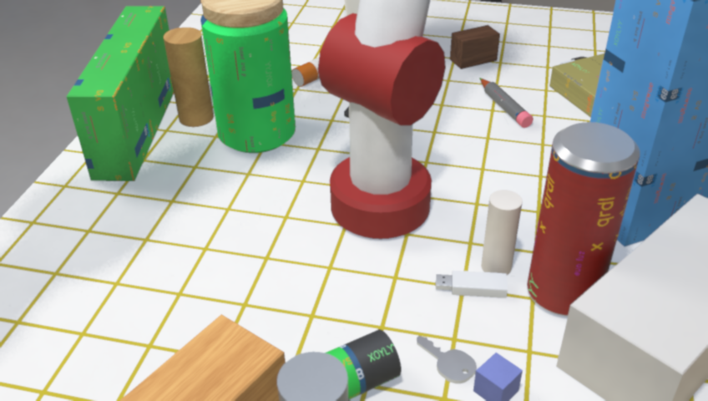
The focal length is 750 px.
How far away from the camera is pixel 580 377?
0.484 meters

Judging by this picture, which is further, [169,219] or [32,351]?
[169,219]

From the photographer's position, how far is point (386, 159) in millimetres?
570

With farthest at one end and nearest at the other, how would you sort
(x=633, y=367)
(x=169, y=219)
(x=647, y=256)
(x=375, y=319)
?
(x=169, y=219) → (x=375, y=319) → (x=647, y=256) → (x=633, y=367)

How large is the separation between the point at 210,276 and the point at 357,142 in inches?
5.95

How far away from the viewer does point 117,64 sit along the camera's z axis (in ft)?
2.145

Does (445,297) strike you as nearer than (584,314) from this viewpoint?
No

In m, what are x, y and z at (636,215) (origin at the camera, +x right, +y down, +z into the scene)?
(0.215, 0.012, 0.571)

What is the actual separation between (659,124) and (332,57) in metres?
0.233

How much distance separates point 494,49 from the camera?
821 millimetres

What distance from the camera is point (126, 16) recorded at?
731 millimetres

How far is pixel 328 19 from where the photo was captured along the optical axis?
0.921 metres

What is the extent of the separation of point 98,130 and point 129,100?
0.038 metres

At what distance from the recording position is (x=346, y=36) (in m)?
0.533

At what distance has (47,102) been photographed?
2.241 meters

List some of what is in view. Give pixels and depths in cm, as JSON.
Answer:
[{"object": "marker", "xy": [507, 104], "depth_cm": 73.8}, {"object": "plug", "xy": [473, 283], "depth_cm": 54.8}, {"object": "jar", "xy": [250, 73], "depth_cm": 64.0}, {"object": "box", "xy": [123, 95], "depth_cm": 63.3}]

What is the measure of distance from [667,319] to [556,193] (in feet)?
0.328

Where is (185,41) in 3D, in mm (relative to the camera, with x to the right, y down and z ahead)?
(-153, -145, 683)
